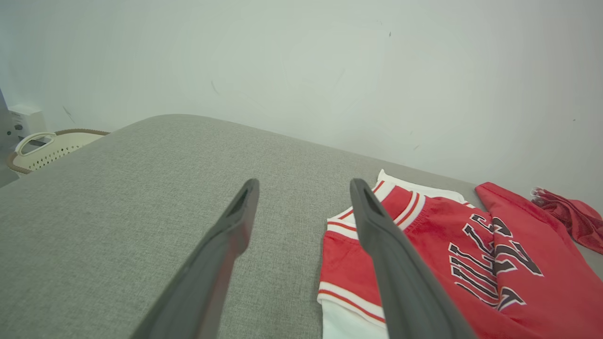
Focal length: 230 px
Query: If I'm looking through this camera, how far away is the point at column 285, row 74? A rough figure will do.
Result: Maybe 56 cm.
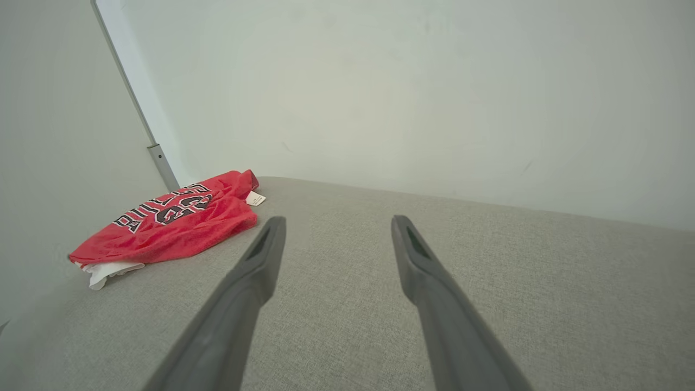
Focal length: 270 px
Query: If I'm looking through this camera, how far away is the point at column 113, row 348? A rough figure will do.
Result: Maybe 24 cm.
